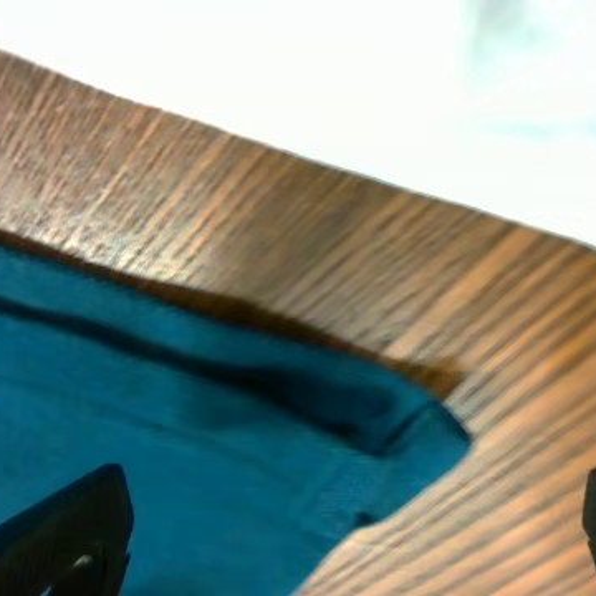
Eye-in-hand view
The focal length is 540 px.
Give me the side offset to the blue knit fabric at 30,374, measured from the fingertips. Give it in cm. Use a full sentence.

The sideways correction needed to align the end effector with the blue knit fabric at 30,374 is 7.1 cm to the left.

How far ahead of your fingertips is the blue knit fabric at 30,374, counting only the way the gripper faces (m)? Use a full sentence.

The approach-axis offset between the TCP and the blue knit fabric at 30,374 is 0.023 m.

